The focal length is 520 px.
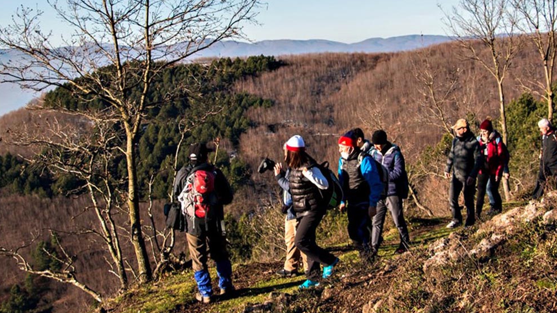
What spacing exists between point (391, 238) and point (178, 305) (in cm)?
423

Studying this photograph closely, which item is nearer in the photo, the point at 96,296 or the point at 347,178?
the point at 347,178

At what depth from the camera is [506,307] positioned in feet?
12.2

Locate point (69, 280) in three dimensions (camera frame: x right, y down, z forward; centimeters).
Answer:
(-389, 232, 988)

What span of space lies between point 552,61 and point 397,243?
525 inches

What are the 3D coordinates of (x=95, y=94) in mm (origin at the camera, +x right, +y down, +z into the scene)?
(-2848, -967, 8183)

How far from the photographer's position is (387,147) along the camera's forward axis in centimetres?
688

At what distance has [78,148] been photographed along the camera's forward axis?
904 cm

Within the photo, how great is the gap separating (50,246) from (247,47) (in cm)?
4378

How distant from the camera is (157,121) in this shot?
10.4 metres

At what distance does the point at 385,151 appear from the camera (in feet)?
22.6

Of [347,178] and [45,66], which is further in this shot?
[45,66]

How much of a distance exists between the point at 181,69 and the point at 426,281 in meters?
7.59

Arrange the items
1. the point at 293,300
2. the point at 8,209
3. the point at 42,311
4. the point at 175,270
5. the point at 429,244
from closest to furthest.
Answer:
the point at 293,300, the point at 429,244, the point at 175,270, the point at 42,311, the point at 8,209

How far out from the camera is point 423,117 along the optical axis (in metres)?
20.4

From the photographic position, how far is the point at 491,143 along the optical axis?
7.77 meters

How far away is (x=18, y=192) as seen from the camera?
61041 mm

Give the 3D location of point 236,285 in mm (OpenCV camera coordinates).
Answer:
(-558, 1722, 7020)

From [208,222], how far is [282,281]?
1474 mm

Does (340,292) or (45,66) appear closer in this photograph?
(340,292)

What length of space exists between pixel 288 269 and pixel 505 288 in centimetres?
342

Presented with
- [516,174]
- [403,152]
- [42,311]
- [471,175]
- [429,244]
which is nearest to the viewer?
[429,244]

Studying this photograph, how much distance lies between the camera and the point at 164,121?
10887 mm
